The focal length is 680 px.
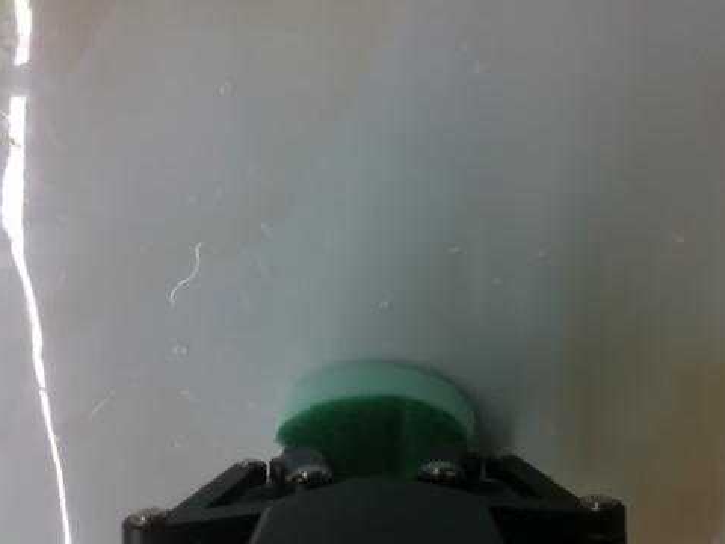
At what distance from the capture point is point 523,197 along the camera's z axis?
250 mm

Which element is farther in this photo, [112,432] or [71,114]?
[112,432]

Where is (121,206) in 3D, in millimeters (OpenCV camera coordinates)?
(-89, -24, 255)

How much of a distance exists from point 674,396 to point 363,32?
181 millimetres

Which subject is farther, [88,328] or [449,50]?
[88,328]

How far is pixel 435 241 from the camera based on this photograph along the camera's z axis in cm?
25.4

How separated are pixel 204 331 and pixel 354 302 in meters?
0.06

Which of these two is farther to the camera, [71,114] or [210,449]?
[210,449]

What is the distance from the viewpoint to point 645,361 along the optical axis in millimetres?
260

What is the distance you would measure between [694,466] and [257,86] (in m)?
0.22

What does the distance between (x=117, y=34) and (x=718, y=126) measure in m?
0.22

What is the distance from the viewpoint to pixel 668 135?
244 millimetres

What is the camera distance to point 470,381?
0.865 feet

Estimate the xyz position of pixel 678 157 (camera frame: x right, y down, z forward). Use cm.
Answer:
(11.5, -4.2, 24.6)

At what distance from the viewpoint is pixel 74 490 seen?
0.28 metres

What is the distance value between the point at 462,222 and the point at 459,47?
6.3cm

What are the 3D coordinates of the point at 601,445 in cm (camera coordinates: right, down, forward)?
(9.4, 6.8, 26.7)

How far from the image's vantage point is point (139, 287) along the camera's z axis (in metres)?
0.26

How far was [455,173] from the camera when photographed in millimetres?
249

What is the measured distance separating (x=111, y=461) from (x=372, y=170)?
0.15 m

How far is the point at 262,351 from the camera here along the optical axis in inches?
10.38
